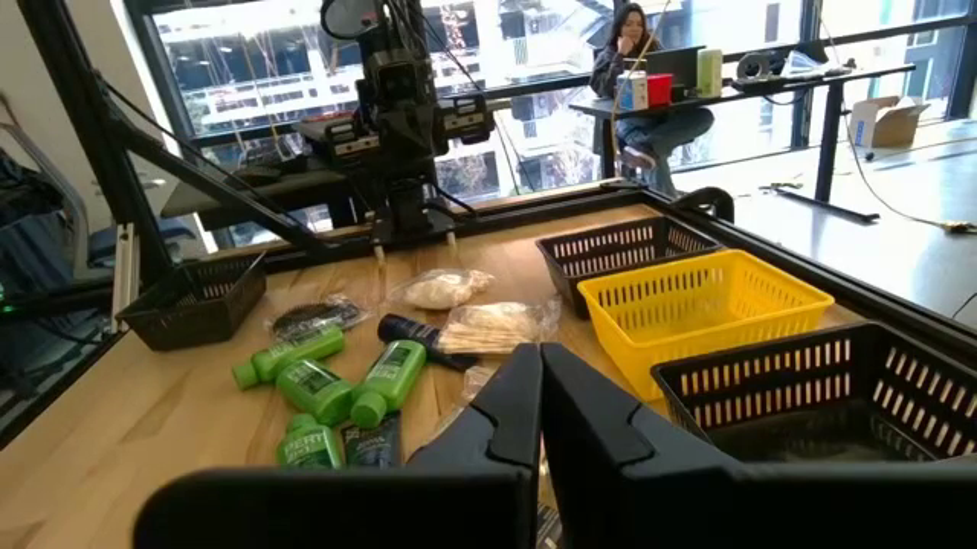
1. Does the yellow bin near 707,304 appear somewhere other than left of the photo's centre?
yes
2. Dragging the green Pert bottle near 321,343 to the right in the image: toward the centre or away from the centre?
toward the centre
